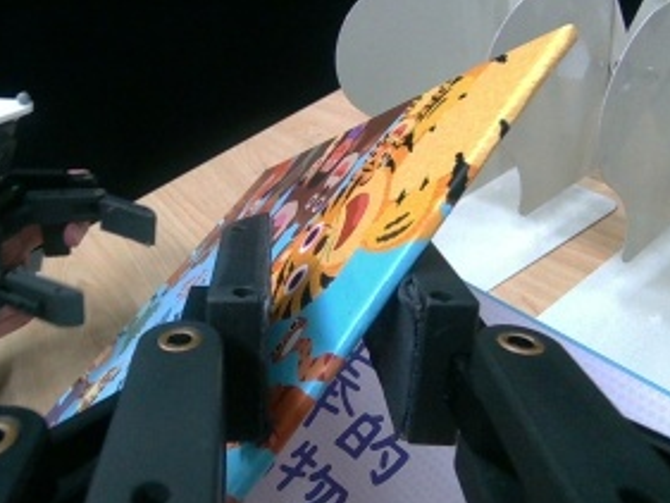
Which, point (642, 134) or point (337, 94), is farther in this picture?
point (337, 94)

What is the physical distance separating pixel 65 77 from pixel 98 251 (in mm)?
386

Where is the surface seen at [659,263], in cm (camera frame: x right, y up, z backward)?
(18.4, -0.6, -32.2)

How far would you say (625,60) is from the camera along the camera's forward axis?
228 mm

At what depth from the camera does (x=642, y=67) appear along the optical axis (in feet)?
0.776

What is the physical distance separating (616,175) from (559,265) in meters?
0.090

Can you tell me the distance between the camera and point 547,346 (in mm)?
76

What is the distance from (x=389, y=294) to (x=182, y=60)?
84.3 centimetres

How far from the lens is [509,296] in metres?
0.328

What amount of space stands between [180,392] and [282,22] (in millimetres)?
951

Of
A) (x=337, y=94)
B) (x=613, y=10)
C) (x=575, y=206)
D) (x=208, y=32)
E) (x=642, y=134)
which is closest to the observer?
(x=642, y=134)

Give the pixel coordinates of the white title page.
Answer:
(361, 454)

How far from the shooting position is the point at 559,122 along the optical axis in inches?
12.81

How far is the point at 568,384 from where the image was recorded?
0.225 feet

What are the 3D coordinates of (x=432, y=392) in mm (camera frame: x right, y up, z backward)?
(14, -21, -81)

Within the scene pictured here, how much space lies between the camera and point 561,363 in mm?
73

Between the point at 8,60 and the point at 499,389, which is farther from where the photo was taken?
the point at 8,60

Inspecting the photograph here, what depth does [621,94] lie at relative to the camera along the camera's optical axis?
0.235m
